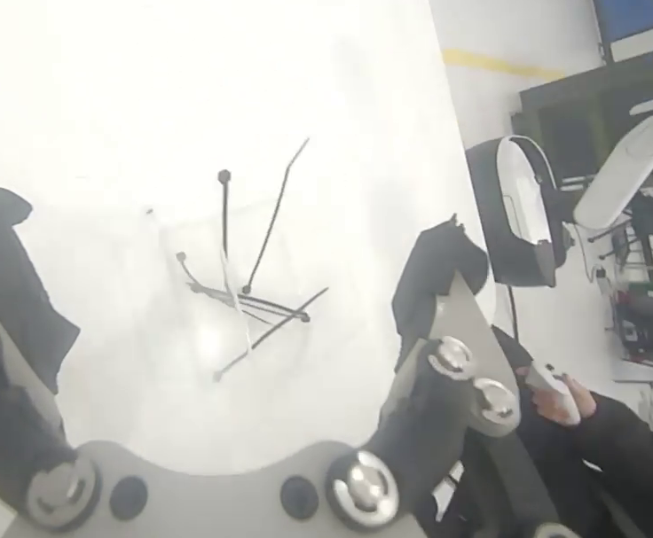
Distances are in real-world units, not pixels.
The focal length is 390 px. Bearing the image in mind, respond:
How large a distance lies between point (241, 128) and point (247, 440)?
18.4 cm

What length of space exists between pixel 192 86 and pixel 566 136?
3.148m

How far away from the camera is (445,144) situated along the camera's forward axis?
48.4 cm

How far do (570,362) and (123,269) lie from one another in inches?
156.43

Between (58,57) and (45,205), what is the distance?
0.072 metres

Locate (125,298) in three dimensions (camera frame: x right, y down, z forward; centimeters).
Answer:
(-9.6, 1.4, 17.4)

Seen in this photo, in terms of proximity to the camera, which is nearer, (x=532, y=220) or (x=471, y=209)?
(x=471, y=209)

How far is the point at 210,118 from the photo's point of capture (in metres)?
0.219

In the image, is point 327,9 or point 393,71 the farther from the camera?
point 393,71

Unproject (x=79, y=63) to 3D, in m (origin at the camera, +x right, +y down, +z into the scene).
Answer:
(-0.118, -0.099, 0.156)

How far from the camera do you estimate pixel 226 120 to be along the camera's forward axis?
22.9 cm

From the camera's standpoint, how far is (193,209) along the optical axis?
20.7 cm

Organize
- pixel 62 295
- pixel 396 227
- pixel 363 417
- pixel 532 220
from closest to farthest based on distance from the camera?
pixel 62 295
pixel 363 417
pixel 396 227
pixel 532 220

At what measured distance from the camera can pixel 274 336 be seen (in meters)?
0.251

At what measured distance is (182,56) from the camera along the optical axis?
20.4 centimetres

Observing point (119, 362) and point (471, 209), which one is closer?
point (119, 362)

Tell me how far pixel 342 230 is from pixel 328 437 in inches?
5.66

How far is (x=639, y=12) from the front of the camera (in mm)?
5358

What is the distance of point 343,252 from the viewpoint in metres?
0.317

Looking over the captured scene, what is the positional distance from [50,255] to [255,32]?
8.10 inches

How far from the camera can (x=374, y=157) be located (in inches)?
14.36

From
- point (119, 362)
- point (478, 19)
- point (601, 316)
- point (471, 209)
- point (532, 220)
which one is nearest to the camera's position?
point (119, 362)

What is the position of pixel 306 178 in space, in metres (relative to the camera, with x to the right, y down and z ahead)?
(-0.017, -0.068, 0.288)
